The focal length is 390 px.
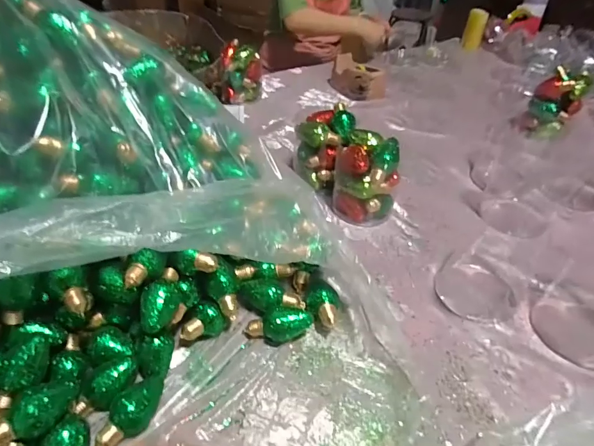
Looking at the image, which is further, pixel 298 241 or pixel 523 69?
pixel 523 69

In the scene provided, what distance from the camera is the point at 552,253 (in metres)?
0.780

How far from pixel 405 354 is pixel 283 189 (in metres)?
0.307

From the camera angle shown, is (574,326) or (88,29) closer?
(88,29)

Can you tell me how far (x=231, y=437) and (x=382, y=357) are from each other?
24.0 cm

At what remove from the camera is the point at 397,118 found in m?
1.160

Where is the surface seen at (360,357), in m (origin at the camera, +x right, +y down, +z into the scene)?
(0.090, 0.196, 0.572)

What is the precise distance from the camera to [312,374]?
0.545 metres

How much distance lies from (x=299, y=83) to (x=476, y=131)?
0.575m

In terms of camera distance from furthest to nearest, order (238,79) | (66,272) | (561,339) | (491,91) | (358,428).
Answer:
1. (491,91)
2. (238,79)
3. (561,339)
4. (358,428)
5. (66,272)

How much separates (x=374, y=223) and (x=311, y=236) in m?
0.287

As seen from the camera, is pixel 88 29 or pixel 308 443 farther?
pixel 88 29

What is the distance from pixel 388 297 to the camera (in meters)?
0.658

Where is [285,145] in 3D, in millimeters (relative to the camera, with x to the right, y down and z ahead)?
(-32, -204, 1018)

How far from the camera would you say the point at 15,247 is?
15.68 inches

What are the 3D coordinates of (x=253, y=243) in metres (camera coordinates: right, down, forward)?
(-0.062, 0.029, 0.528)

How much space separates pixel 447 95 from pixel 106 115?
1.110 metres

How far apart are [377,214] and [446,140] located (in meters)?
0.462

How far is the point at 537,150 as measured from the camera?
885 millimetres

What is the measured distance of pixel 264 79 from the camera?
1.349m

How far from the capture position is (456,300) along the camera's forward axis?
0.654 metres

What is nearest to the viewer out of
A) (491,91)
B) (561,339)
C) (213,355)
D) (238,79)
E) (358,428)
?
(358,428)

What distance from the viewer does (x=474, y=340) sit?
60.5cm
